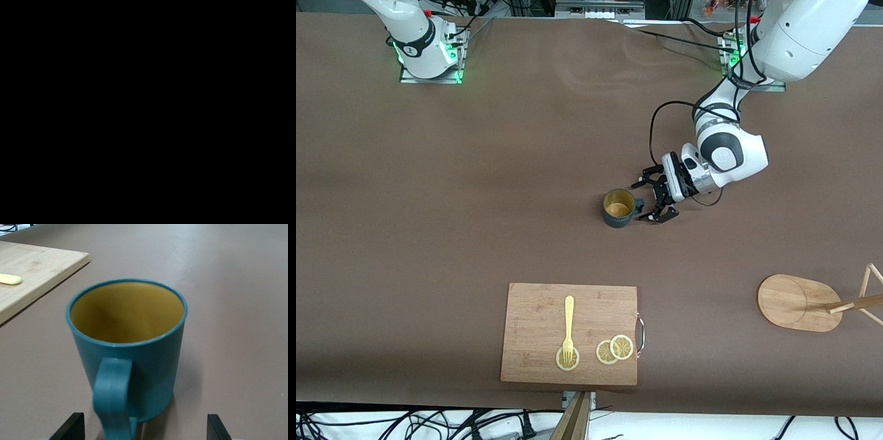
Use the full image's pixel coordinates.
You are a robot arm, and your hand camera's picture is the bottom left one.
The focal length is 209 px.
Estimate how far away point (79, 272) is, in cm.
38.8
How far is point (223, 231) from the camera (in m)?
0.665
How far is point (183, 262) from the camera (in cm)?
45.3
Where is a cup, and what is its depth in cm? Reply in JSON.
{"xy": [127, 348], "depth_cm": 11.2}
